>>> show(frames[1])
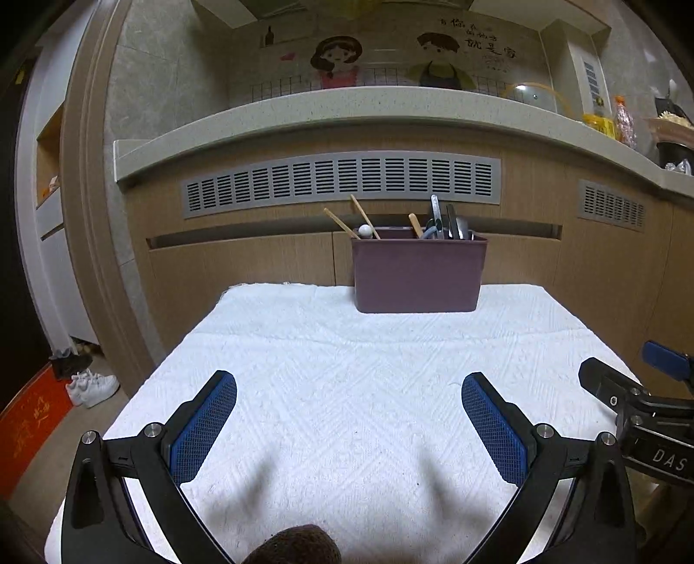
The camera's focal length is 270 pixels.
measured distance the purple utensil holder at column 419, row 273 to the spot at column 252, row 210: 30.4 centimetres
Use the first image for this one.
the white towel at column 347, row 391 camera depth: 23.5 centimetres
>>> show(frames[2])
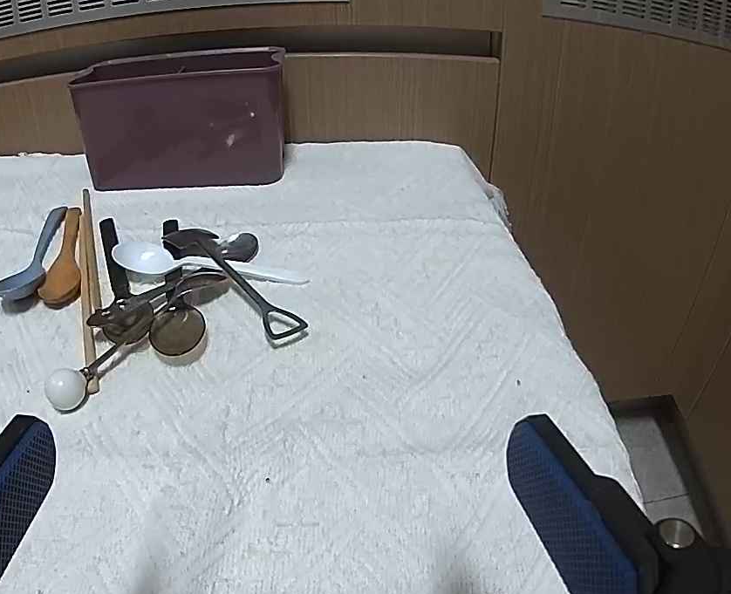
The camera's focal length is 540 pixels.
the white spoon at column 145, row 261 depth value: 34.6 centimetres
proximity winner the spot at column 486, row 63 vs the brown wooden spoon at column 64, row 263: the brown wooden spoon at column 64, row 263
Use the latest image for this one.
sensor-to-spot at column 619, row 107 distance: 52.3 centimetres
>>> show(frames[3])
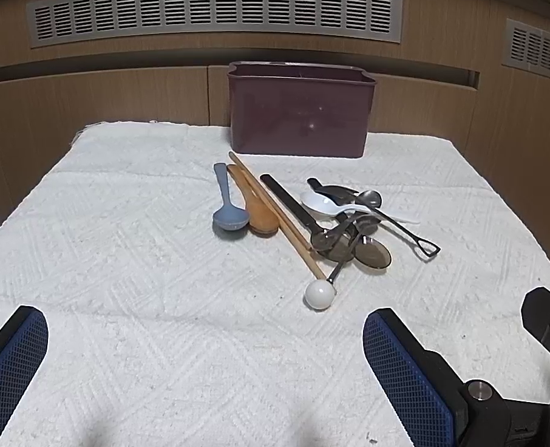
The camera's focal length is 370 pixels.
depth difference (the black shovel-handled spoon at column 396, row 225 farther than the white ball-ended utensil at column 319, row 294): 8.6 centimetres
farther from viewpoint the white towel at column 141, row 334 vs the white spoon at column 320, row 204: the white spoon
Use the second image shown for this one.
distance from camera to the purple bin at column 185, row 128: 41.6 centimetres
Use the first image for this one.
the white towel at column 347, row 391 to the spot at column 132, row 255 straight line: 61.1 centimetres
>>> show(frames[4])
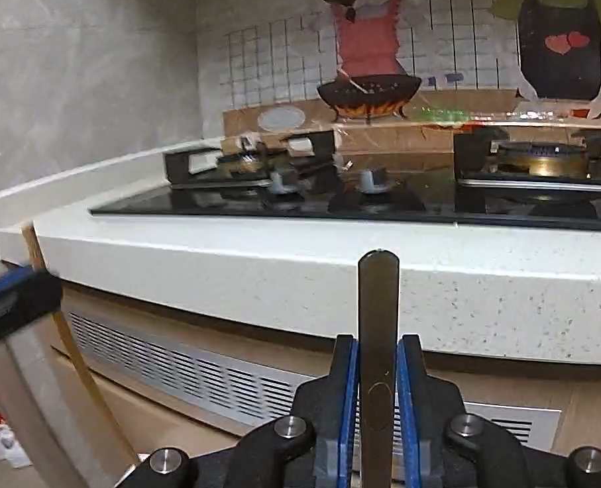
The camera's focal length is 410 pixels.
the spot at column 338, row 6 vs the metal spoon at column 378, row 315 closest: the metal spoon at column 378, row 315
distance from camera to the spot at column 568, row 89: 57.8 centimetres
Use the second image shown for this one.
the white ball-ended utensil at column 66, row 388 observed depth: 24.0 centimetres
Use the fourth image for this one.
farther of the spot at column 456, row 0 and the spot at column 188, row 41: the spot at column 188, row 41
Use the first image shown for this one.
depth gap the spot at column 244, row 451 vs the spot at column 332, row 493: 2.9 centimetres
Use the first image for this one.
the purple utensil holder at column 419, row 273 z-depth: 34.3 centimetres
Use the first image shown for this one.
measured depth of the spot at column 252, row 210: 43.6 centimetres
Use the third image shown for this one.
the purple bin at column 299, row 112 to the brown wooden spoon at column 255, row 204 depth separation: 8.0 centimetres
